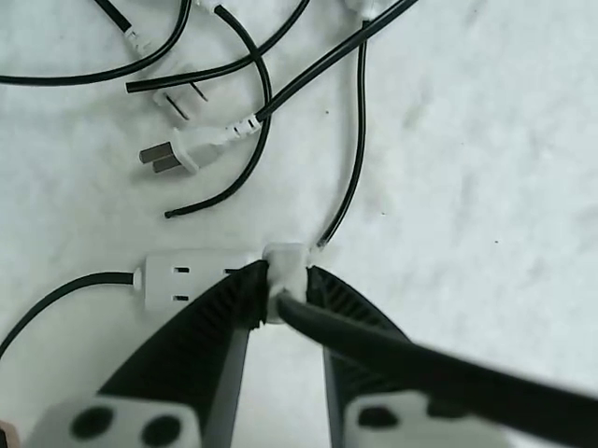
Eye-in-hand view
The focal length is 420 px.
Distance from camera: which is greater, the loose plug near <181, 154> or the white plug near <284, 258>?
The loose plug is further.
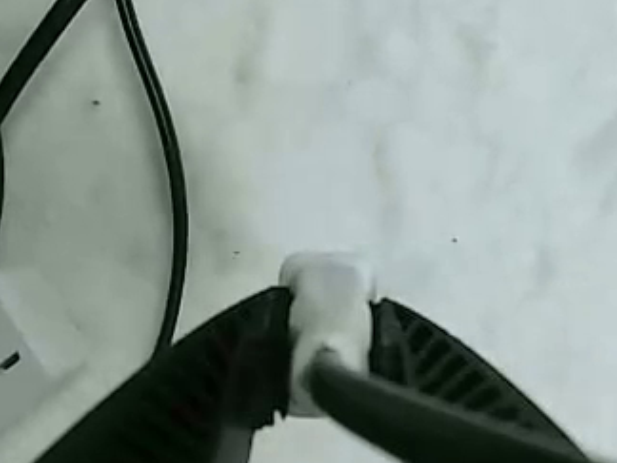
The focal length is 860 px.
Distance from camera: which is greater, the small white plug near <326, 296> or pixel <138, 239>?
Pixel <138, 239> is further.
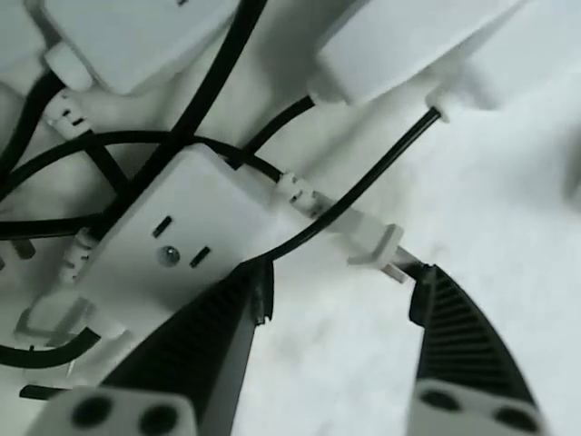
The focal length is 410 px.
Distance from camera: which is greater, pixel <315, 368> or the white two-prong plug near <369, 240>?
Pixel <315, 368> is further.
